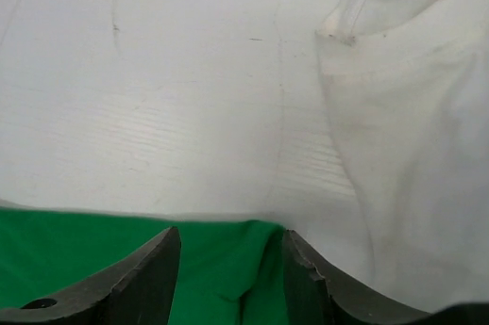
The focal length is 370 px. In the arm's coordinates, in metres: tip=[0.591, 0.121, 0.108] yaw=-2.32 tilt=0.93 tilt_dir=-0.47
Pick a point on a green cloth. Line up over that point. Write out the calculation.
Green cloth: pixel (7, 257)
Going straight down, the gripper lands at: (277, 224)
Error right in the picture: about -0.225 m
Error up in the picture: about -0.036 m
Picture right, in the arm's axes = (cos(yaw), sin(yaw)) = (cos(-2.32), sin(-2.32)) = (-0.681, -0.732)
Picture up, in the arm's axes = (-sin(yaw), cos(yaw)) = (0.732, -0.681)
Move = error right * picture right + error up * picture up = -0.225 * (-0.681, -0.732) + (-0.036) * (0.732, -0.681) = (0.127, 0.189) m
New position = tip + move = (0.591, 0.121) + (0.127, 0.189) = (0.718, 0.310) m
Length of the move = sqrt(0.127^2 + 0.189^2) = 0.228 m
Lined up to begin with (within 0.02 m)? 0.228 >= 0.02, so no
